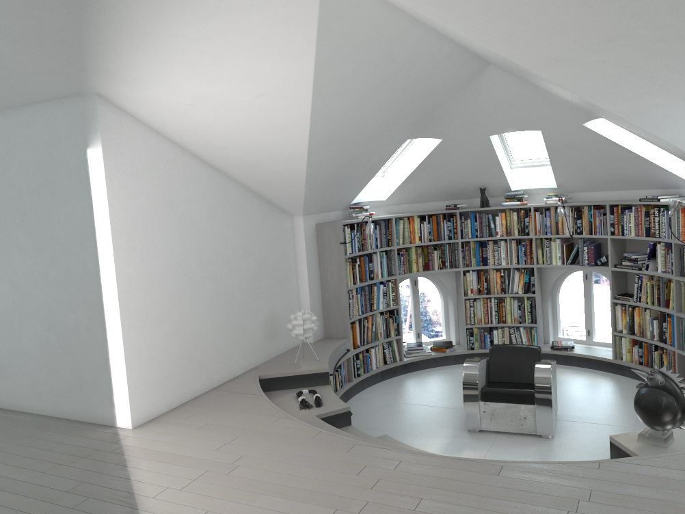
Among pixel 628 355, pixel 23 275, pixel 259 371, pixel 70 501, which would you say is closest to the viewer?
pixel 70 501

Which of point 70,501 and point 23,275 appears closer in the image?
point 70,501

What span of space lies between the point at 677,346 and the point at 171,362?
16.7ft

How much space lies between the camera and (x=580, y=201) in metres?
7.65

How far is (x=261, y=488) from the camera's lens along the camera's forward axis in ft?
12.1

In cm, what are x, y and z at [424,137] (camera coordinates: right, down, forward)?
(92, -134, 671)

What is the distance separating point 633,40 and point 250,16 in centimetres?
210

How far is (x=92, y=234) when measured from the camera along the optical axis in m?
4.73

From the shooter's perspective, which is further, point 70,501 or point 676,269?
point 676,269

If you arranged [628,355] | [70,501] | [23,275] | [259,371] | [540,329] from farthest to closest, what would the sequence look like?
1. [540,329]
2. [628,355]
3. [259,371]
4. [23,275]
5. [70,501]

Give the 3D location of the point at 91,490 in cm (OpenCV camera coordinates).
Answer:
(-157, 146, 384)

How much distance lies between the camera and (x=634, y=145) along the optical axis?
20.3 feet

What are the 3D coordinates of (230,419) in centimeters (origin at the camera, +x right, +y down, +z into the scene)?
(-89, 129, 486)

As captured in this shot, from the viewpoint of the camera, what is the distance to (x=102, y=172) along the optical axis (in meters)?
4.59

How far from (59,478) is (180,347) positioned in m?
1.50

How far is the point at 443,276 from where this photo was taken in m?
8.30

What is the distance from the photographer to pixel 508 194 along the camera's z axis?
7772mm

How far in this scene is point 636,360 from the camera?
7.02m

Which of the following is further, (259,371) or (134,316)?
(259,371)

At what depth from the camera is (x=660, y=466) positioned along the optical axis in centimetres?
359

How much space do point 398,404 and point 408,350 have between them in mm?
1339

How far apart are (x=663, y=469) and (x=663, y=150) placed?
3262 millimetres

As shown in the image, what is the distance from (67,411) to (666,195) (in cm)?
632
